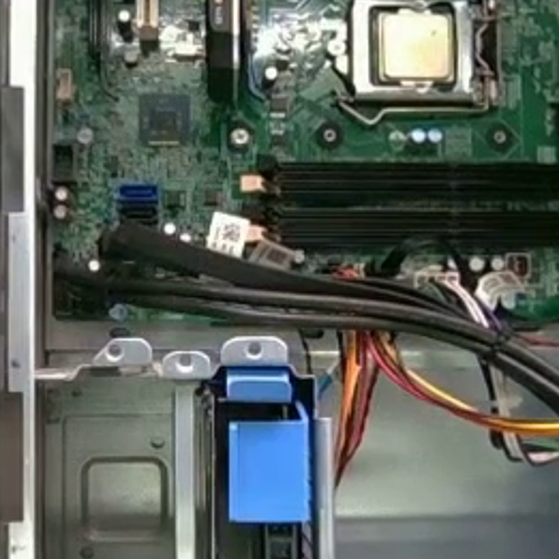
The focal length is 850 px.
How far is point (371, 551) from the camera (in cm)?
37.3
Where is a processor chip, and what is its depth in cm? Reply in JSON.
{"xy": [414, 41], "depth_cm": 36.5}
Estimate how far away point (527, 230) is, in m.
0.361
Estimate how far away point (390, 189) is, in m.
0.361
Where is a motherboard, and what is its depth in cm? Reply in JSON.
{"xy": [328, 9], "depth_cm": 36.7}
